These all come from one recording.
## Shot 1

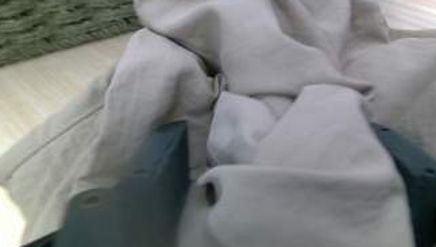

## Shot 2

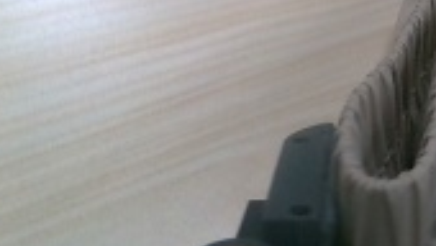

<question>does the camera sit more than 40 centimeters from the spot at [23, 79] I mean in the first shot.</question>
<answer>No.</answer>
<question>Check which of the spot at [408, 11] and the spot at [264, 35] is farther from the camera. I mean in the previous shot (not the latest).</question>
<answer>The spot at [408, 11].</answer>
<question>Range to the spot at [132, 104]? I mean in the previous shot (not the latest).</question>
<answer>9.1 centimeters.</answer>
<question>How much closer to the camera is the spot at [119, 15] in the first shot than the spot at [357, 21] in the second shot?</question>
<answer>5.3 centimeters.</answer>
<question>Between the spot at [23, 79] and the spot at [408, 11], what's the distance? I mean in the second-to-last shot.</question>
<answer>23.8 centimeters.</answer>
